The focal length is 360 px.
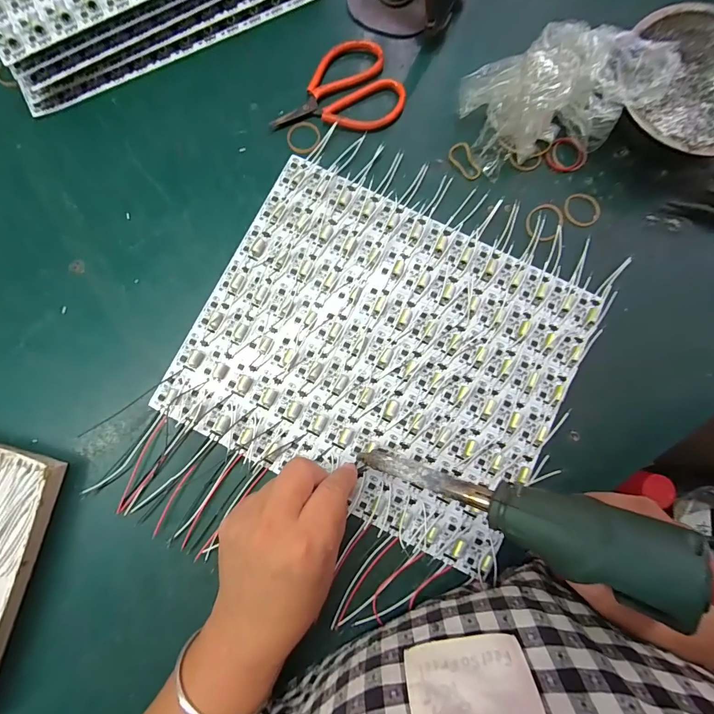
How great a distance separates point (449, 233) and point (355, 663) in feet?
1.00

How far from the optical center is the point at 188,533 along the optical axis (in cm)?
26.2

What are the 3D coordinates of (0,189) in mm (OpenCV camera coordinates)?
(-305, -142, 299)

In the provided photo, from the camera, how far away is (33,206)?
29.8cm

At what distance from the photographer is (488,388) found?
28.7 cm

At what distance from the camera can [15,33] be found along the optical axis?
0.902ft

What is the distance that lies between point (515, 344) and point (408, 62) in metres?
0.27

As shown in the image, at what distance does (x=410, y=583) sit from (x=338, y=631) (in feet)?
0.20

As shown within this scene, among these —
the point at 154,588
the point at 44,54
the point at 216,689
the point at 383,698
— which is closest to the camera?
the point at 383,698

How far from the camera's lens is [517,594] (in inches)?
7.87

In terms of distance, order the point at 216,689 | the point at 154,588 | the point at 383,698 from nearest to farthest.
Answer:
the point at 383,698 < the point at 216,689 < the point at 154,588

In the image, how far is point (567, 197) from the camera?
310 millimetres

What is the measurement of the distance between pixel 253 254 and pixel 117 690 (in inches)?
13.35

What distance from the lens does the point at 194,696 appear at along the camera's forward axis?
0.19 metres

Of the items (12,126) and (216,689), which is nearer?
(216,689)

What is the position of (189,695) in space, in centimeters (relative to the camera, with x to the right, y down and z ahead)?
(-9.5, 19.1, 19.2)

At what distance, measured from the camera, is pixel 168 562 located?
10.22 inches

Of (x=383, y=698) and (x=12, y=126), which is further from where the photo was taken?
(x=12, y=126)

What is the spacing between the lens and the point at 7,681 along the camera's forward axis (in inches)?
9.56

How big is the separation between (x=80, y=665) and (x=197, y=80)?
47.9 centimetres

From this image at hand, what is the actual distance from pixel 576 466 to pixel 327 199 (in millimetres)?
292

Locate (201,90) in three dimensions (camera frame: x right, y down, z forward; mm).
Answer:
(-139, -237, 321)

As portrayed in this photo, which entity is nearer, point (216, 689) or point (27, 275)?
point (216, 689)
